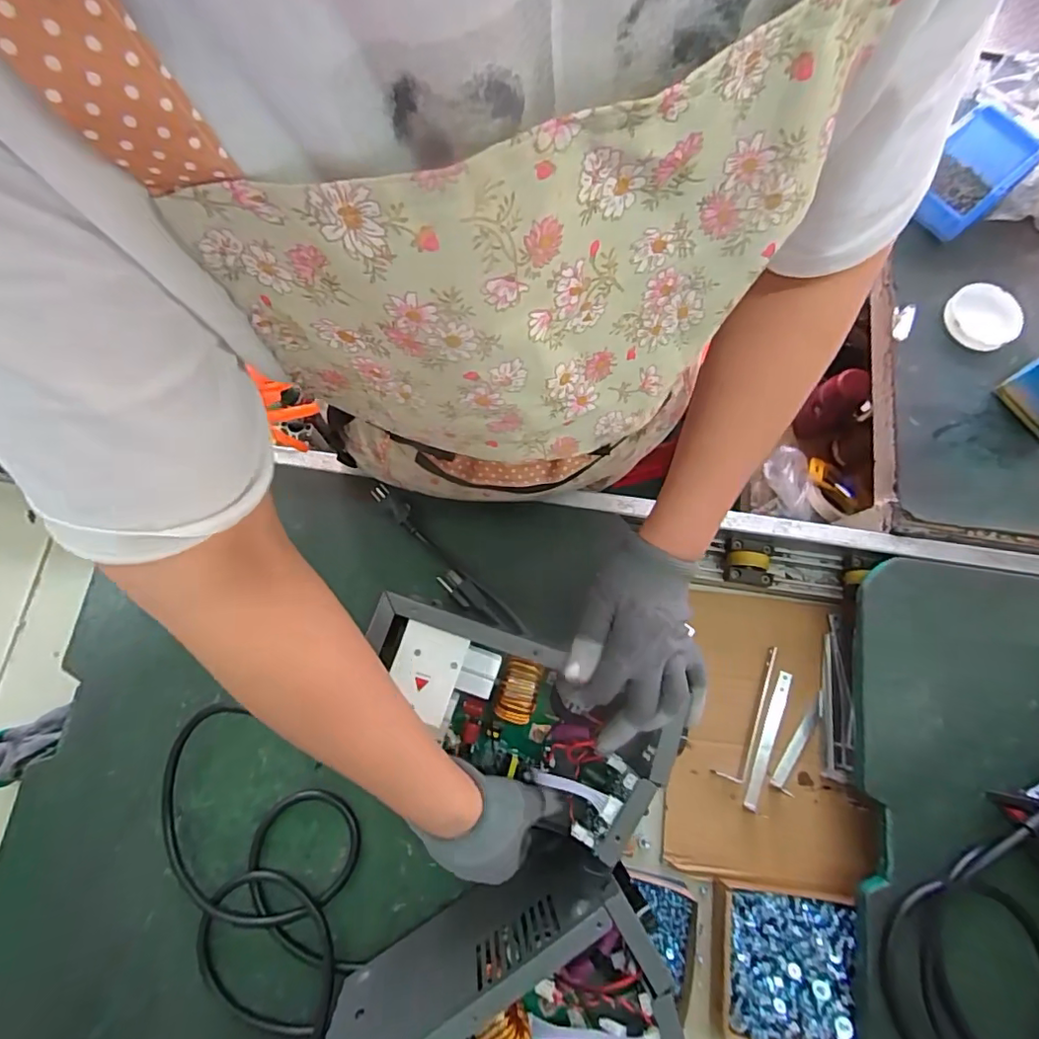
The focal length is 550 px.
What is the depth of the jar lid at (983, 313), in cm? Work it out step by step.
Edge pixels: (942, 318), (1024, 318)
Real size ~ 10.4 cm
Size in pixels = 1024 - 942 = 82 px
Depth = focal length * real size / size in pixels = 550 * 10.4 / 82 = 69.8 cm
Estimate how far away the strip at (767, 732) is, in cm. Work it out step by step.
Edge pixels: (781, 670), (746, 809)
Real size ~ 16.9 cm
Size in pixels = sqrt((781 - 746)**2 + (809 - 670)**2) = 143 px
Depth = focal length * real size / size in pixels = 550 * 16.9 / 143 = 65.0 cm
